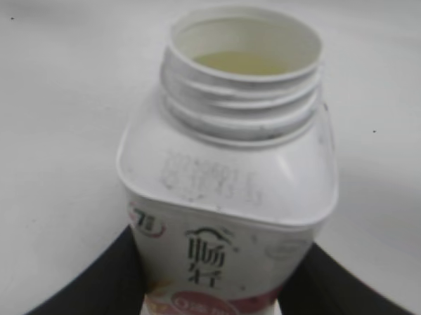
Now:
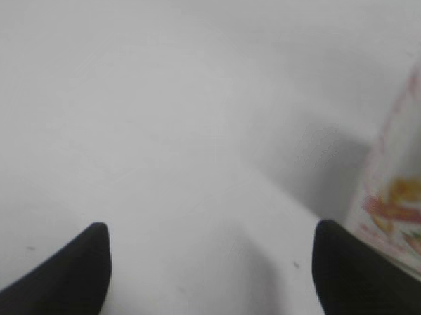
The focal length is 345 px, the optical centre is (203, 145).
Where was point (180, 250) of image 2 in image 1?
out of view
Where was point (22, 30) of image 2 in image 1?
out of view
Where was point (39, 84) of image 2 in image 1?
out of view
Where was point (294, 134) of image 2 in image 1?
[90, 203]
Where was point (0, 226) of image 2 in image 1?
out of view
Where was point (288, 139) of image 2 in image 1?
[84, 211]
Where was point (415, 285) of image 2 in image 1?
on the gripper
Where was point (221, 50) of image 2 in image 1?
[3, 120]
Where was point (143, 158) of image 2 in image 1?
out of view
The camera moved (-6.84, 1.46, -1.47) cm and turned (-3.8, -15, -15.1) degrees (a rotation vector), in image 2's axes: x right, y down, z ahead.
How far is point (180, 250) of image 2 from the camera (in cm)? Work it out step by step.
Same point in image 1: out of view, so can't triangulate
Estimated depth ≈ 16.3 cm
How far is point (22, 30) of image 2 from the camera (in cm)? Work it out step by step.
Same point in image 1: out of view, so can't triangulate
Estimated depth ≈ 27.4 cm
